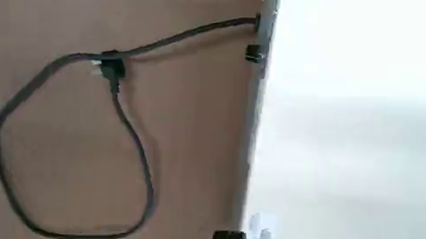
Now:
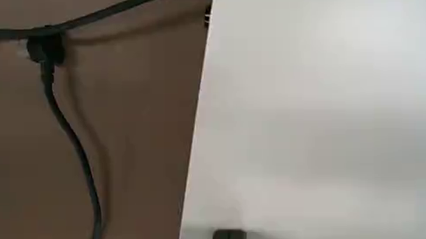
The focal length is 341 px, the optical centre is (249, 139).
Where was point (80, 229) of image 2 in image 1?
[135, 206]
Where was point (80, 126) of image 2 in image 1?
[136, 126]
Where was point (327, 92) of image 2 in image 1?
[334, 112]
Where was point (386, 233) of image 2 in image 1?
[368, 193]
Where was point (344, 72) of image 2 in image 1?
[343, 100]
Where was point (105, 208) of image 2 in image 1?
[155, 189]
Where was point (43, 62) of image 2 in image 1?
[112, 79]
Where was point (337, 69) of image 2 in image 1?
[339, 99]
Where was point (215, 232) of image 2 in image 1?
on the gripper
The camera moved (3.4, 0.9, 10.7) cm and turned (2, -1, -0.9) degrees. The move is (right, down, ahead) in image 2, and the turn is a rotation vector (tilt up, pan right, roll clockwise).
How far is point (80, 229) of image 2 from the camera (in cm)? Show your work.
In image 1: (135, 206)
Lens distortion: small
Corrected for the turn = (135, 206) rotated by (-2, 1, 0.9) degrees = (140, 216)
Shift in x = 140 − 80 = 60 px
Pixels from centre = 140 − 249 = -109 px
Depth = (focal length × move right − pixels from centre × move ahead) / shift = (341 × 3.4 − (-109) × 10.7) / 60 = (1159.4 − (-1166.3)) / 60 = 2325.7 / 60 = 38.8 cm
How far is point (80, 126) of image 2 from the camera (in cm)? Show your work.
In image 1: (136, 126)
Lens distortion: small
Corrected for the turn = (136, 126) rotated by (-2, 1, 0.9) degrees = (143, 136)
Shift in x = 143 − 80 = 63 px
Pixels from centre = 143 − 249 = -106 px
Depth = (focal length × move right − pixels from centre × move ahead) / shift = (341 × 3.4 − (-106) × 10.7) / 63 = (1159.4 − (-1134.2)) / 63 = 2293.6 / 63 = 36.4 cm
